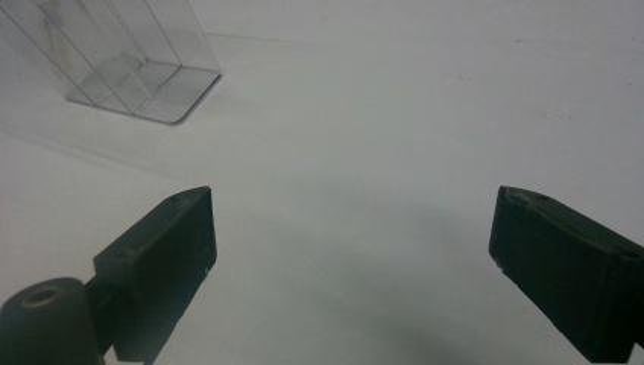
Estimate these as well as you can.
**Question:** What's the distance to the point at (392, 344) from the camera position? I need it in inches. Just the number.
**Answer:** 5

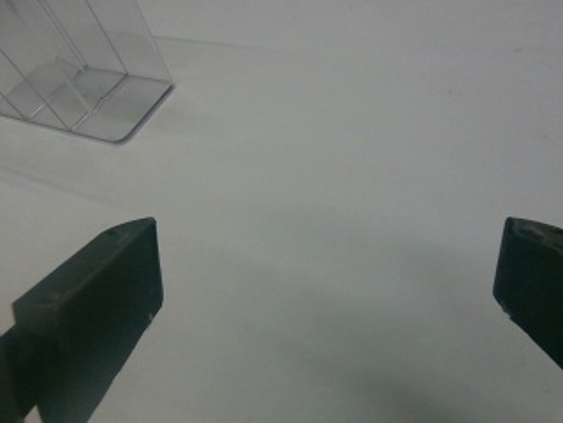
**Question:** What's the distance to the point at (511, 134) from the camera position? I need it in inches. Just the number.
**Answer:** 7

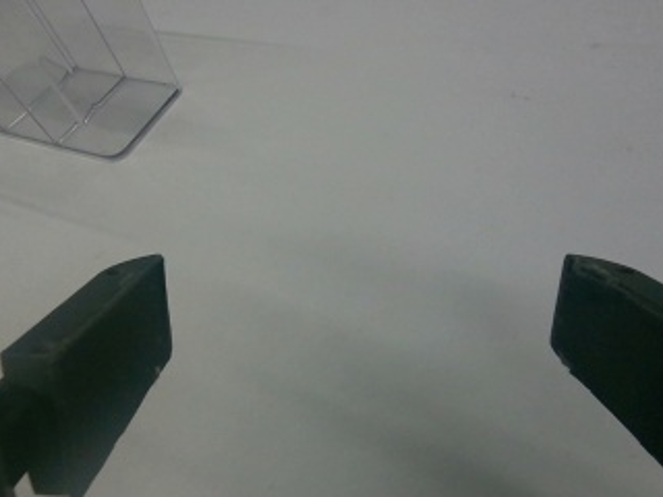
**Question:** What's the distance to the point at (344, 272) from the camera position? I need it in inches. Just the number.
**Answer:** 6

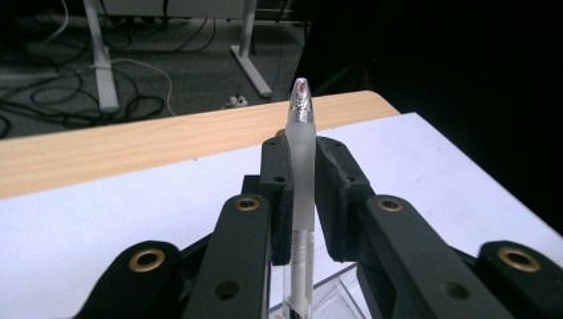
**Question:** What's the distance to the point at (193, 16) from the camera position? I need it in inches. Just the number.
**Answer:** 58

